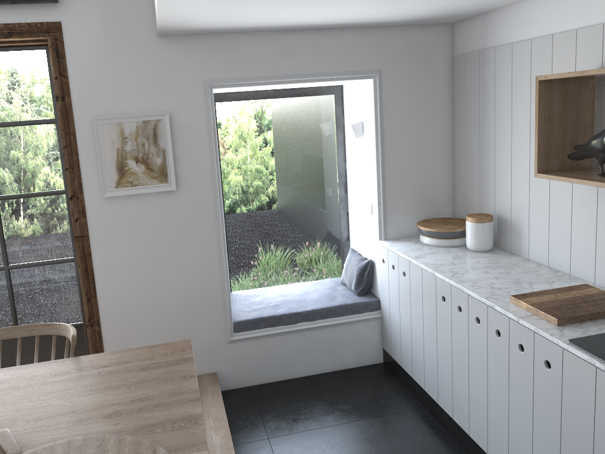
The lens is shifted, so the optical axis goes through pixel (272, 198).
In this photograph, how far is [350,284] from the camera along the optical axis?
380 centimetres

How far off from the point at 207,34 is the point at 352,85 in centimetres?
116

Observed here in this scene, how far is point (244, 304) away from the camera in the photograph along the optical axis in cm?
372

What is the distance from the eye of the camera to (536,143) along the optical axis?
2353 millimetres

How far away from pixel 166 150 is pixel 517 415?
228 centimetres

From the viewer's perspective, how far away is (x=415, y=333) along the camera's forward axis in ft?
10.3

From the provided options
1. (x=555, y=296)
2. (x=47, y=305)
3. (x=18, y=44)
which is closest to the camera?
(x=555, y=296)

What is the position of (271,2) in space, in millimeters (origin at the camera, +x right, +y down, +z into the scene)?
(-7, -887, 2360)

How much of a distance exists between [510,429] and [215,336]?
5.93 ft

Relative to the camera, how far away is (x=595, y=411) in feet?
5.94

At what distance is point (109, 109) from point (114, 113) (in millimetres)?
38

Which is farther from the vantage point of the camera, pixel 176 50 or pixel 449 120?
pixel 449 120

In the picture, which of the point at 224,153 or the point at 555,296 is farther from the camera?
the point at 224,153

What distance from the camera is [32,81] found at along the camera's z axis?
10.1 feet

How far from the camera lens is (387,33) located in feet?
11.0

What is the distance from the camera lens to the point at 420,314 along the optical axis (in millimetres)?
3037

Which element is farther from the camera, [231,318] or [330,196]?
[330,196]

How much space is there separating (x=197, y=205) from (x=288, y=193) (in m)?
0.95

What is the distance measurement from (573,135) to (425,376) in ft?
5.15

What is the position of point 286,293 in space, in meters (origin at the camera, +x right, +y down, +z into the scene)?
(0.11, 0.69, 3.83)

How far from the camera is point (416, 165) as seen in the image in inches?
139

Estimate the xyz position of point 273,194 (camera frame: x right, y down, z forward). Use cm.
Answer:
(1, -3, 397)

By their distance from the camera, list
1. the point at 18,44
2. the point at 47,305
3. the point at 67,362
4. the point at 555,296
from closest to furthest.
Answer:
the point at 67,362 → the point at 555,296 → the point at 18,44 → the point at 47,305
